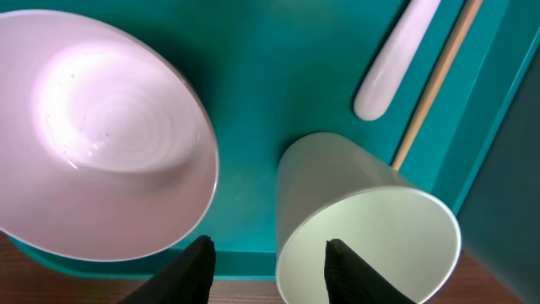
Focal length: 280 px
is it lined up with the pale pink bowl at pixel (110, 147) within 2 in or not
Return a boolean. false
The cup at pixel (355, 214) sideways from the fingers: how far? Answer in inches. right 2.2
distance from camera to the pale pink bowl? Answer in inches. Number only. 6.5
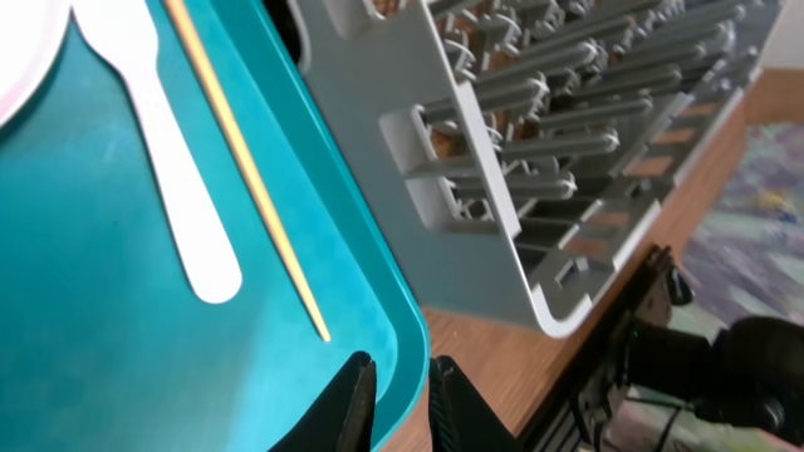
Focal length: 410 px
is it lined up with the chopstick within 2 in or not
Return a boolean. false
The teal tray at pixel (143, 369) sideways from the fingers: how far? Answer in inches. left 4.5
distance from camera to the chopstick? Answer in inches. Number only. 8.2
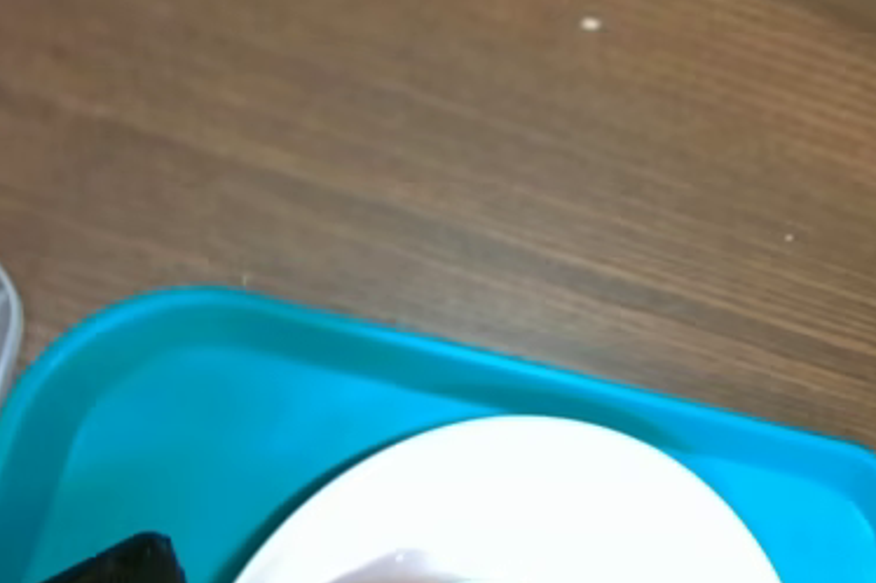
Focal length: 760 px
distance from camera to the plate at pixel (532, 502)? Answer in inches. Number only. 8.9
